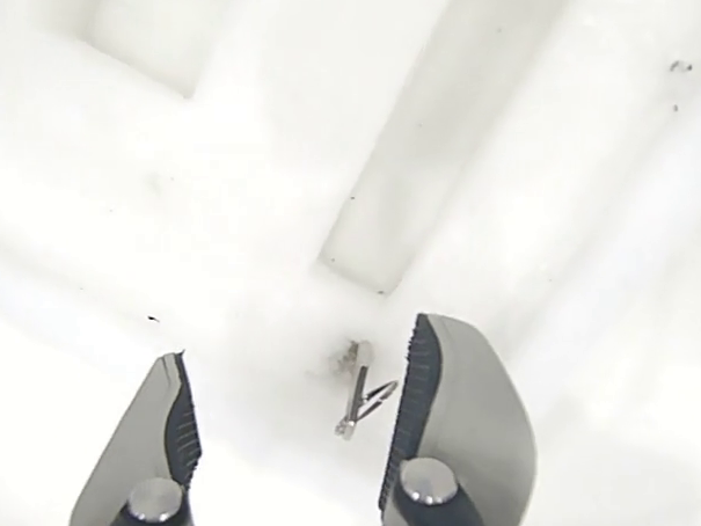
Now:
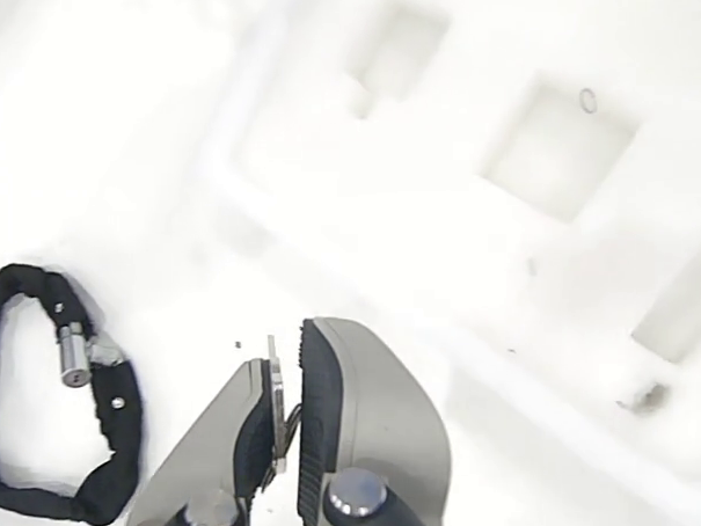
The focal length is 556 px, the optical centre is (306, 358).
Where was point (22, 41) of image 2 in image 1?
out of view
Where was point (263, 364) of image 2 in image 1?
moved
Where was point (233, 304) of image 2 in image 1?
out of view
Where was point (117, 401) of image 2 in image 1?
out of view
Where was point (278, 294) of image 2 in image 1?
out of view
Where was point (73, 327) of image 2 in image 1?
out of view
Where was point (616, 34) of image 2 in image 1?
out of view
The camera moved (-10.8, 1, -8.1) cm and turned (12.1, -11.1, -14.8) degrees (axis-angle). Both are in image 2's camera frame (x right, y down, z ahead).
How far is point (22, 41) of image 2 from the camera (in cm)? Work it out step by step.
Same point in image 1: out of view, so can't triangulate
Estimated depth ≈ 42.4 cm
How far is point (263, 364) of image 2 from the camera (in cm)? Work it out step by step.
Same point in image 1: it moved, so can't triangulate
Estimated depth ≈ 12.1 cm
